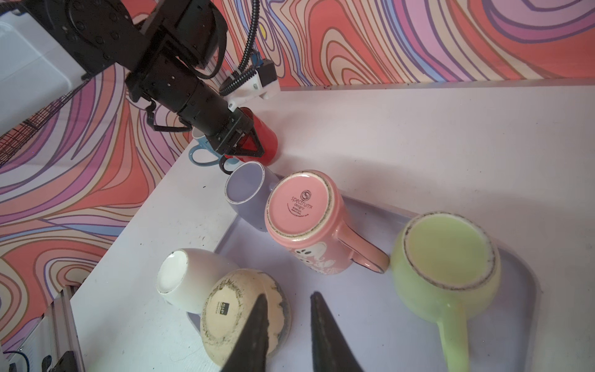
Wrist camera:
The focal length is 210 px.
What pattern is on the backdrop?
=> The backdrop has wavy, swirling bands of colour.
How far apart are point x=41, y=99 and the lilac tray located at x=370, y=306 in real space, point to point?
=> about 0.391 meters
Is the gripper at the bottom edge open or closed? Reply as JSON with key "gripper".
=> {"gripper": "open"}
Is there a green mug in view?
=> Yes, there is a light green mug on the right.
